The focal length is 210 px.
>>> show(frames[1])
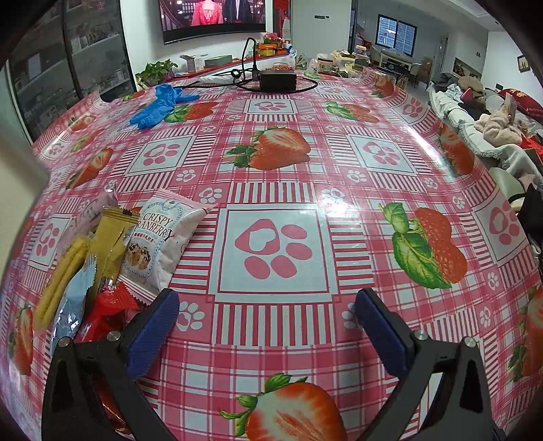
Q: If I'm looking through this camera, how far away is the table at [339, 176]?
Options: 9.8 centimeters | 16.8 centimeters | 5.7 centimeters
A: 16.8 centimeters
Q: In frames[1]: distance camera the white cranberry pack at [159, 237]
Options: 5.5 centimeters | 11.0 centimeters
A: 11.0 centimeters
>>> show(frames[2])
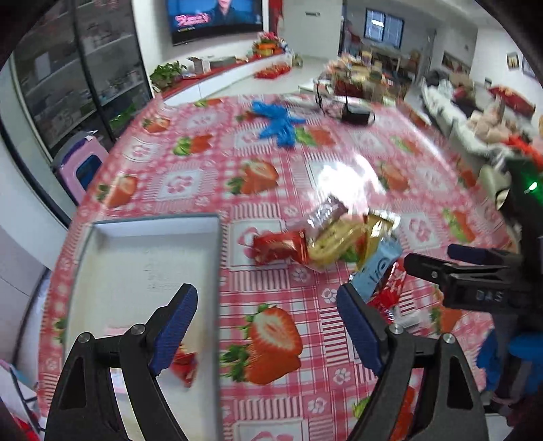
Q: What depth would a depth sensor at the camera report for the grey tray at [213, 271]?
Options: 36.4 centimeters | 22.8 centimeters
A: 22.8 centimeters
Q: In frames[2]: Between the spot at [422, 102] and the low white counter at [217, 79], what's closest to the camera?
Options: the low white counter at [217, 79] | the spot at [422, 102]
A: the low white counter at [217, 79]
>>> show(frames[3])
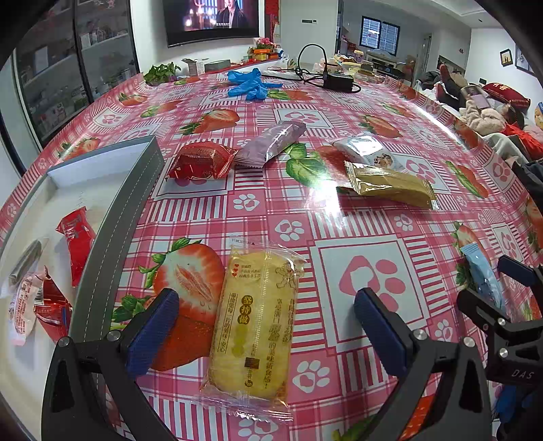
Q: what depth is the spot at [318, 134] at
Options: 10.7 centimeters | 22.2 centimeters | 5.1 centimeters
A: 22.2 centimeters
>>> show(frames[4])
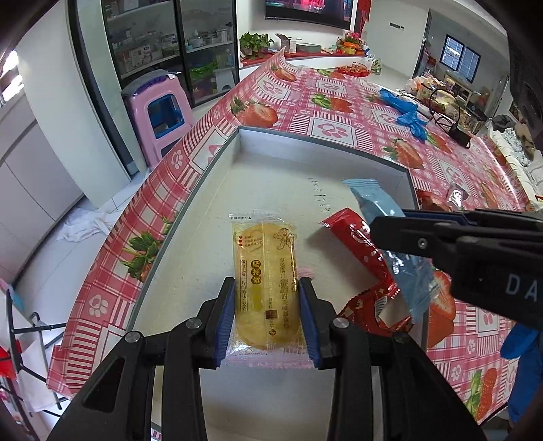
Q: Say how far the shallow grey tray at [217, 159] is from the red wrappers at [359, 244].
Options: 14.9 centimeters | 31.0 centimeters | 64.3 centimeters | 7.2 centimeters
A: 14.9 centimeters
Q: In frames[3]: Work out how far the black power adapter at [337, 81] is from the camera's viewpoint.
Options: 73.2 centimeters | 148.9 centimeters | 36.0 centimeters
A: 36.0 centimeters
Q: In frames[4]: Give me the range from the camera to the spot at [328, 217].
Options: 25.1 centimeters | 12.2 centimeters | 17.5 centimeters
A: 17.5 centimeters
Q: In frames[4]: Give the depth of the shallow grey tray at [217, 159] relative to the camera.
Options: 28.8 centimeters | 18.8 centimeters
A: 18.8 centimeters
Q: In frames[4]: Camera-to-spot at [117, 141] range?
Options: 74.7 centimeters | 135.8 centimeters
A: 74.7 centimeters
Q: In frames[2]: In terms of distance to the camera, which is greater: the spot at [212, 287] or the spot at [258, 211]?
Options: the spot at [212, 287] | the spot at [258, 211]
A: the spot at [258, 211]
